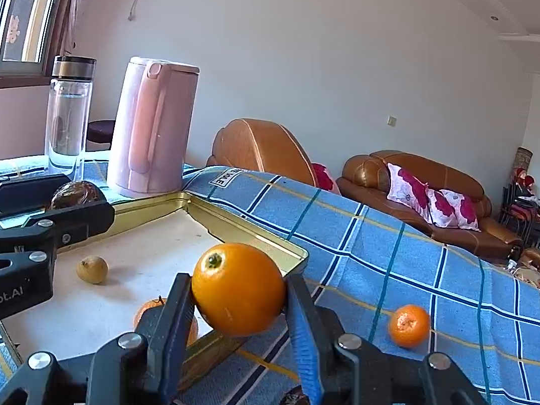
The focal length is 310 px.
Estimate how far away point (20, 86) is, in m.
1.365
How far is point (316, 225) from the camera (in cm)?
45.6
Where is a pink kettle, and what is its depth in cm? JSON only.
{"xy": [153, 116], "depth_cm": 40.0}
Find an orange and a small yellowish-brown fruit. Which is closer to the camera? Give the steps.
Orange: pixel (237, 283), depth ≈ 9.8 cm
Small yellowish-brown fruit: pixel (92, 268), depth ≈ 25.4 cm
Depths: 9.8 < 25.4
Closer to the camera: orange
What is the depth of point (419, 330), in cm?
24.9
